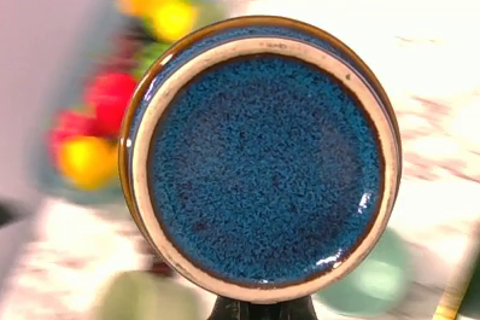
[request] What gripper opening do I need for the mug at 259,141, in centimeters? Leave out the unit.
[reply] 6.0
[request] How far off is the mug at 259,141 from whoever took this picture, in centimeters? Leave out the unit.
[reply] 9.9
